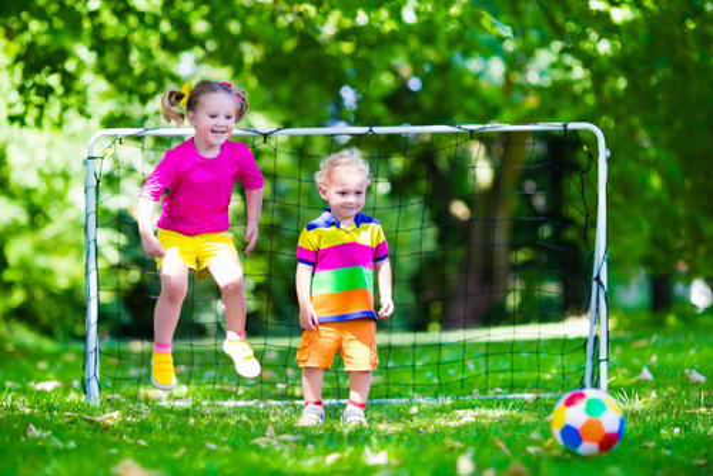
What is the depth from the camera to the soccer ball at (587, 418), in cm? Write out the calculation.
Opposite edges: (550, 422), (625, 422)
Actual size parallel to the image plane ≈ 32.6 cm
Size in pixels = 625 − 550 = 75 px
Focal length ≈ 690 px
Depth = focal length × actual size / size in pixels = 690 × 32.6 / 75 = 299.9 cm
